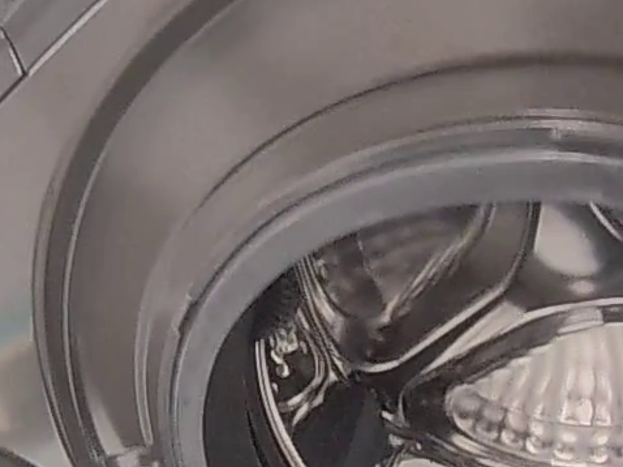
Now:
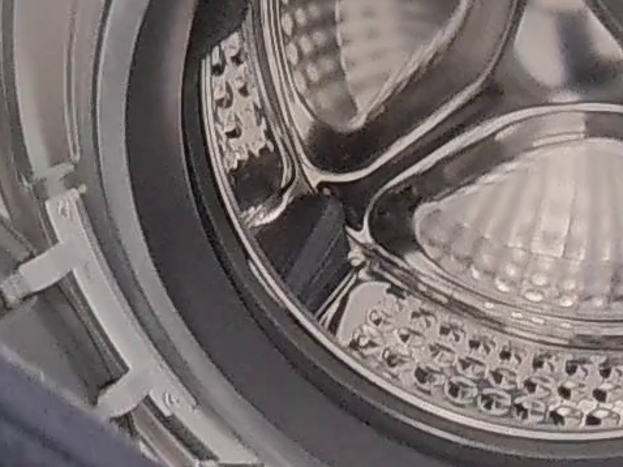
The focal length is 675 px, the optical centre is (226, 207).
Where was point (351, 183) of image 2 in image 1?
[383, 372]
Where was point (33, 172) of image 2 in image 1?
[104, 450]
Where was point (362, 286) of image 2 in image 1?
[403, 464]
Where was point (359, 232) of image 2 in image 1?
[394, 416]
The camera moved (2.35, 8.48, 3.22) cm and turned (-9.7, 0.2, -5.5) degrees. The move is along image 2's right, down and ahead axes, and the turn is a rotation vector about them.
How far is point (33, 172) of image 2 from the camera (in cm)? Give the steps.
Same point in image 1: (104, 450)
Lens distortion: too large to triangulate
Depth by eye ≈ 34.4 cm
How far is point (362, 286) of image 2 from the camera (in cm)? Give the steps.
Same point in image 1: (403, 464)
Lens distortion: too large to triangulate
Depth by eye ≈ 59.6 cm
